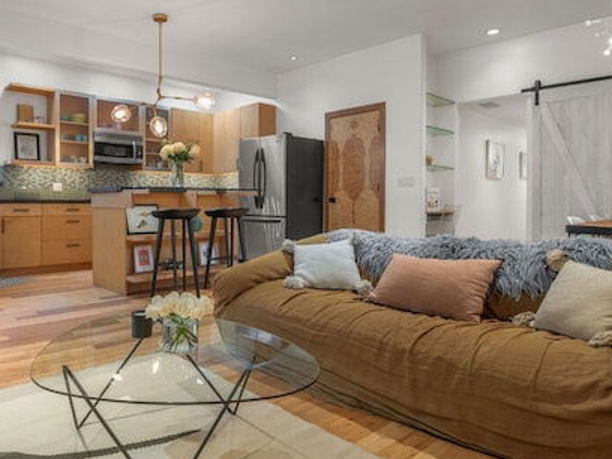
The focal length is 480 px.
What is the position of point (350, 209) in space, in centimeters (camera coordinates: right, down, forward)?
(52, -25, 605)

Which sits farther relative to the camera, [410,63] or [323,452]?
[410,63]

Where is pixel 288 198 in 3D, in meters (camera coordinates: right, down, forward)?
(-0.23, -0.38, 5.91)

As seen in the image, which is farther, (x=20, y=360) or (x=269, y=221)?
(x=269, y=221)

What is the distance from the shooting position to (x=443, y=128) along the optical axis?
5972mm

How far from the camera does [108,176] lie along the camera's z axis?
676 cm

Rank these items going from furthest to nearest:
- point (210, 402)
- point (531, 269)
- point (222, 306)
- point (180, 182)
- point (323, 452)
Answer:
point (180, 182) > point (222, 306) > point (531, 269) > point (323, 452) > point (210, 402)

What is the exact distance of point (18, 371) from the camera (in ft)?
7.91

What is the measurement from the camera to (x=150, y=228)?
4629 mm

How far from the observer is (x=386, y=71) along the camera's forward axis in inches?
220

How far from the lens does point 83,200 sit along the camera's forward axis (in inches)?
244

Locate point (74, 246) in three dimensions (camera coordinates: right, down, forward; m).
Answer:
(-3.09, 0.23, 6.04)

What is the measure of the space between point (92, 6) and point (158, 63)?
114 cm

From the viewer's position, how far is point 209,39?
17.3 feet

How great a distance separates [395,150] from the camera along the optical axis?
5.57 m

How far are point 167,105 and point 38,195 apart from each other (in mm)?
2370

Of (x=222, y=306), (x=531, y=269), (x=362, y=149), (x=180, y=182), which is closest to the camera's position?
(x=531, y=269)

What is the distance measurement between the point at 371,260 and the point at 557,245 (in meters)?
0.92

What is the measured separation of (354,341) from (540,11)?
13.5 feet

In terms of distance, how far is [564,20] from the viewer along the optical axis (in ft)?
16.4

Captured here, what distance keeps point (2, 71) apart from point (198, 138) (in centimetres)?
287

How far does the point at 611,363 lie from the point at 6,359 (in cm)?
286

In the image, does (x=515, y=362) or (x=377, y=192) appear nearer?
(x=515, y=362)
